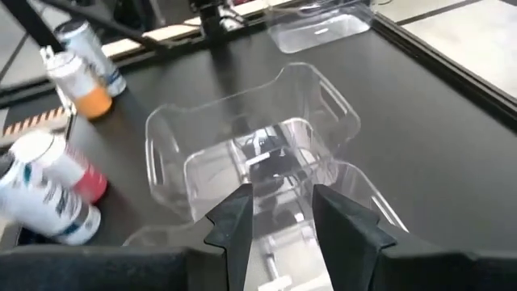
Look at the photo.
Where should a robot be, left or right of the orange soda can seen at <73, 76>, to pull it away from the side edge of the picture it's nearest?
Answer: right
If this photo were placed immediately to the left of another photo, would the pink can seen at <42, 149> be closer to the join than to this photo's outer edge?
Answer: no
